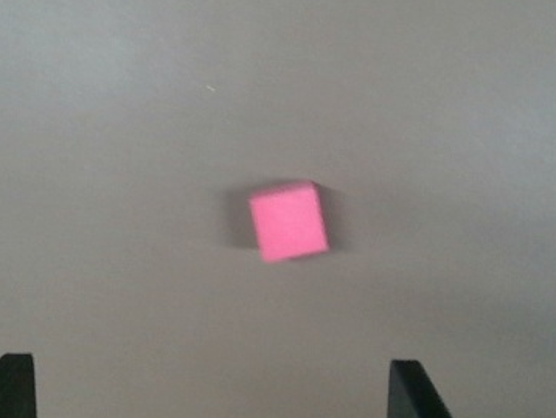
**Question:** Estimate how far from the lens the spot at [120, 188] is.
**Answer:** Its depth is about 0.607 meters.

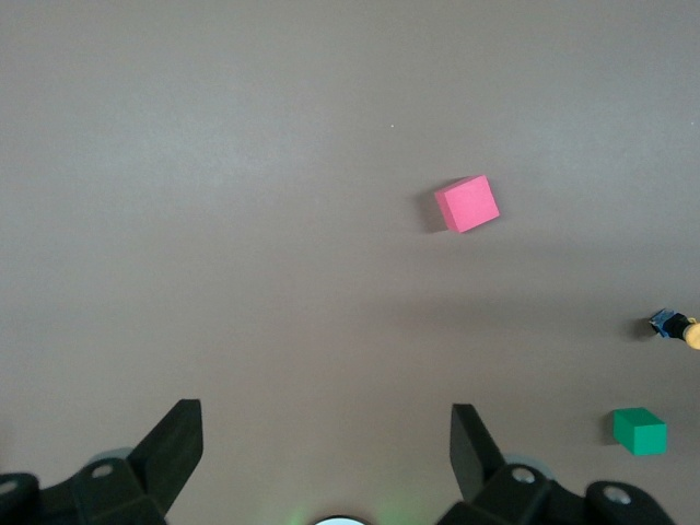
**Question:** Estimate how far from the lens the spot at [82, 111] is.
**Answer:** Its depth is about 0.590 meters.

